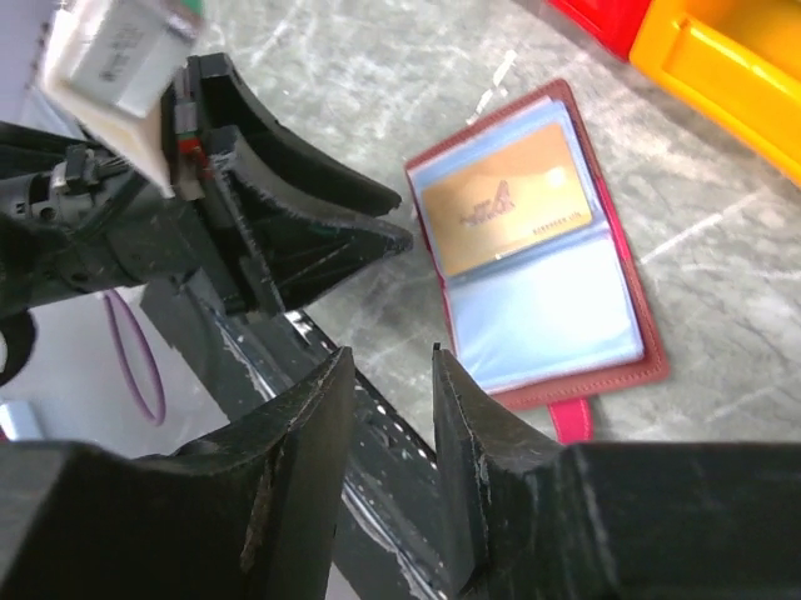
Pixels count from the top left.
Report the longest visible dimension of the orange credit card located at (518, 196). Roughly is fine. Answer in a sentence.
I'd guess 8 centimeters.

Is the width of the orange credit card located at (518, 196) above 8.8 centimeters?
nope

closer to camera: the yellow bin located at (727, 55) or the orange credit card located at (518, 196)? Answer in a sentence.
The yellow bin is closer to the camera.

